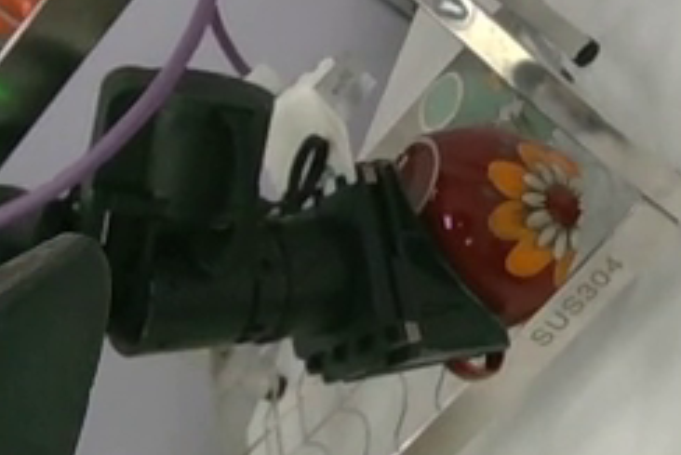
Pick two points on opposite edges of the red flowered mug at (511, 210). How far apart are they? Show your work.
Real size ≈ 9.6 cm
Edges: (461, 129), (558, 285)
Apparent size = sqrt((558 - 461)^2 + (285 - 129)^2) = 184 px
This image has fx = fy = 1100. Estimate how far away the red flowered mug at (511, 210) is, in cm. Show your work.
Distance from the camera = focal length * real size / apparent size = 1100 * 9.6 / 184 = 57.4 cm
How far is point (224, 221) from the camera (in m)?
0.466
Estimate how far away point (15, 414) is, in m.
0.117
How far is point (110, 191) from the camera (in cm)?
44.4
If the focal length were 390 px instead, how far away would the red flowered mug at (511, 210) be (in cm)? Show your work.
Distance from the camera = focal length * real size / apparent size = 390 * 9.6 / 184 = 20.3 cm
